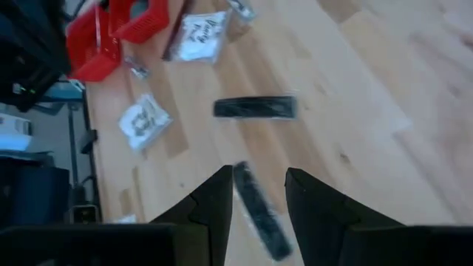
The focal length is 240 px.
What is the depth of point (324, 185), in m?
0.082
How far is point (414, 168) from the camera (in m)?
0.231
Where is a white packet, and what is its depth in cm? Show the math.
Pixel: (145, 119)
Opposite edges: (127, 136), (159, 106)
Apparent size = √((159 - 127)² + (136 - 106)²) = 44 px
Physical size ≈ 7.9 cm
Distance from the camera = focal length × physical size / apparent size = 240 × 7.9 / 44 = 43.1 cm
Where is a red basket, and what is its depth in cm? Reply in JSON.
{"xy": [135, 29], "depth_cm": 45.3}
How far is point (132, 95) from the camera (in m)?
0.475
